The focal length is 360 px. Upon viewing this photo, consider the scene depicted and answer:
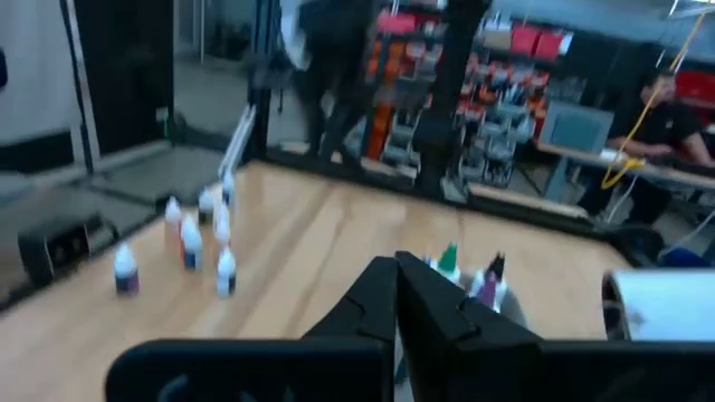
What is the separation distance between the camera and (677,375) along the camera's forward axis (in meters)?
0.036

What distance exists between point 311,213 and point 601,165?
2.062m

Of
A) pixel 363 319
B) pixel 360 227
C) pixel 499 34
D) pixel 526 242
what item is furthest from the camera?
pixel 499 34

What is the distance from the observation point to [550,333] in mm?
416

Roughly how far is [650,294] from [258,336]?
32.3 centimetres

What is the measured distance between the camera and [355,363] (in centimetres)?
3.5

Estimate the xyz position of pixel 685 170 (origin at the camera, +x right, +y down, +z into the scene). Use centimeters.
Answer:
(194.2, -19.0, 213.5)

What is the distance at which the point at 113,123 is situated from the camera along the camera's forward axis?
2.415 metres

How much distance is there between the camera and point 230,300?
36.8 cm

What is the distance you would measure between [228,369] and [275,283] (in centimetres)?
38.7

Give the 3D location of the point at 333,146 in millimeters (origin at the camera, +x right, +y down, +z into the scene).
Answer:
(-25, -53, 349)

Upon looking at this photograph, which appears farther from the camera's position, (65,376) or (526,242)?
(526,242)

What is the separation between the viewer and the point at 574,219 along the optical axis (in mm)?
729

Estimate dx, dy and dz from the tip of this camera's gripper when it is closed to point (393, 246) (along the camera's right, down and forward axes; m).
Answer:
(0.040, 0.046, 0.421)

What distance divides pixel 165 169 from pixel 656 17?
4.824 m

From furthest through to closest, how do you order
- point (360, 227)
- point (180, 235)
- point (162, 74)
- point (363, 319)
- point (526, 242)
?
1. point (162, 74)
2. point (526, 242)
3. point (360, 227)
4. point (180, 235)
5. point (363, 319)

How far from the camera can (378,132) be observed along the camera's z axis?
2.528m

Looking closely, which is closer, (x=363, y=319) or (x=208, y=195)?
(x=363, y=319)

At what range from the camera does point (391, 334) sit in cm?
6.0

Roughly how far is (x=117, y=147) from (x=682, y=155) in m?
3.781

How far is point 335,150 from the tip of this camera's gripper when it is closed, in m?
0.253

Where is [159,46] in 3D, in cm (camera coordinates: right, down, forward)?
(-143.4, -111.8, 257.6)

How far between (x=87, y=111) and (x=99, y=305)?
246.3 centimetres

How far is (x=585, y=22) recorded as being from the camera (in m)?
3.567

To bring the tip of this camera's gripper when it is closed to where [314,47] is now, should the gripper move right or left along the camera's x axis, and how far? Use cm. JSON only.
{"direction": "left", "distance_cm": 4.9}

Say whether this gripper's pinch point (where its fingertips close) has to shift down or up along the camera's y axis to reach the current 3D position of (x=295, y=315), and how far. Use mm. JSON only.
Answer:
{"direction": "down", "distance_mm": 96}

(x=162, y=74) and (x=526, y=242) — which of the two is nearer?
(x=526, y=242)
